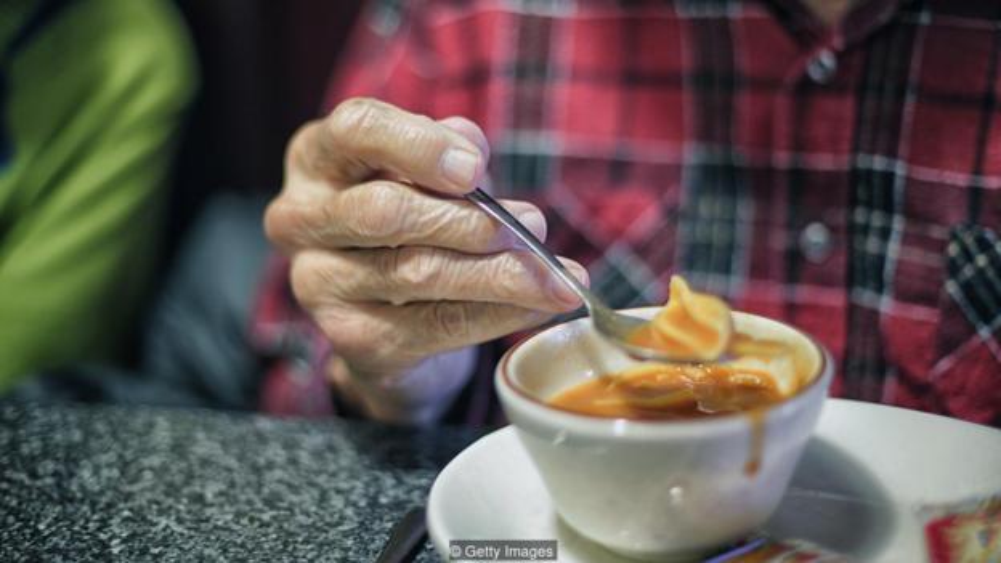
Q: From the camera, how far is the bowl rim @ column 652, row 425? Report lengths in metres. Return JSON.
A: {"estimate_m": 0.46}
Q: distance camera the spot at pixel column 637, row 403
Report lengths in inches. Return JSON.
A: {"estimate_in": 20}
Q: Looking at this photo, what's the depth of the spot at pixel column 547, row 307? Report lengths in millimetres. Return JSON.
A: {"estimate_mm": 558}
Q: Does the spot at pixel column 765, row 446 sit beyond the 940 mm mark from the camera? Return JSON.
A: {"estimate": false}
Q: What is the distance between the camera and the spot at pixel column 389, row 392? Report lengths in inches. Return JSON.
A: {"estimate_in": 26}
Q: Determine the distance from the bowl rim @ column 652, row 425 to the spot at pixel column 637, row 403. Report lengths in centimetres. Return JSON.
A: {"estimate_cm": 5}
